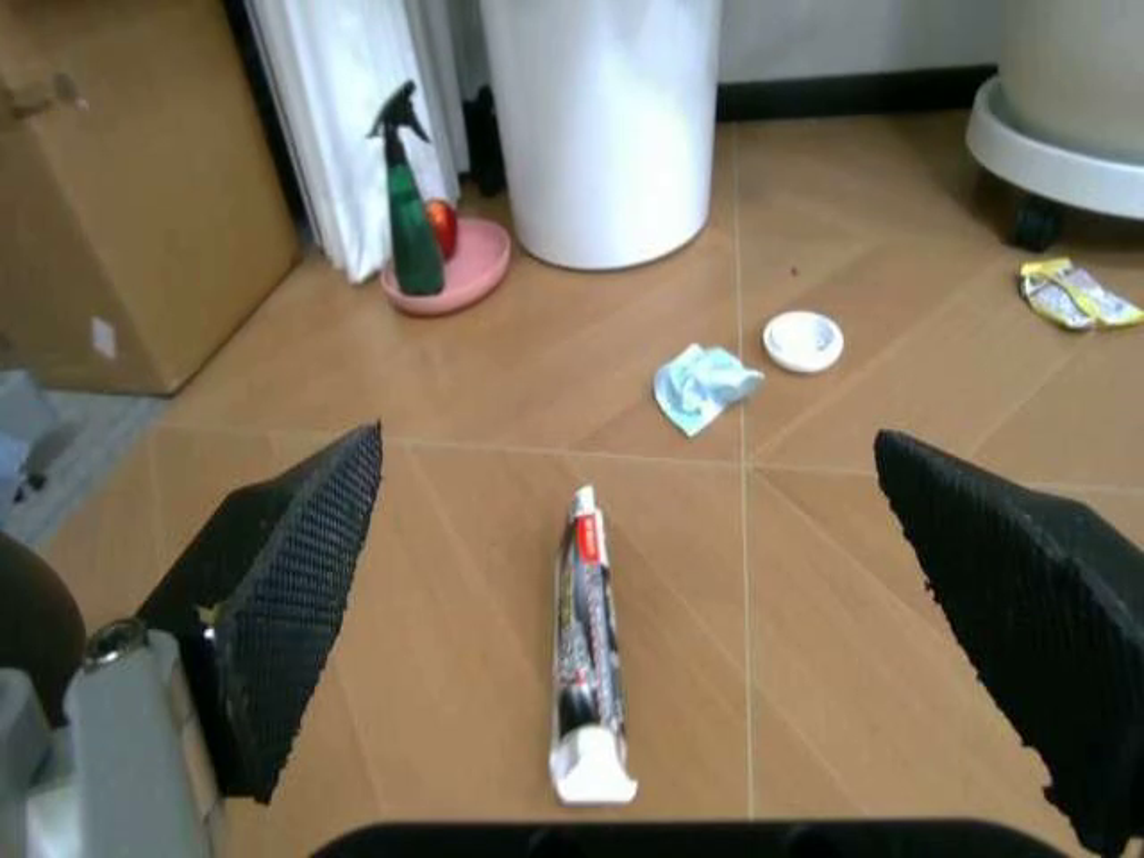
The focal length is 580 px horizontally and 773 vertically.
Measure the straight-line distance from the tube at (588, 651) to the white lid at (799, 338). Report lengths in inches.
around 17.3 in
Where along the depth axis is the white lid at (799, 338), counting from the camera, in inches?
around 28.6 in
Check whether the width of the white lid at (799, 338) is under 2 in. Reply YES or NO.
NO
Between the tube at (588, 651) and the crumpled wad at (703, 385), what's closest to the camera?
the tube
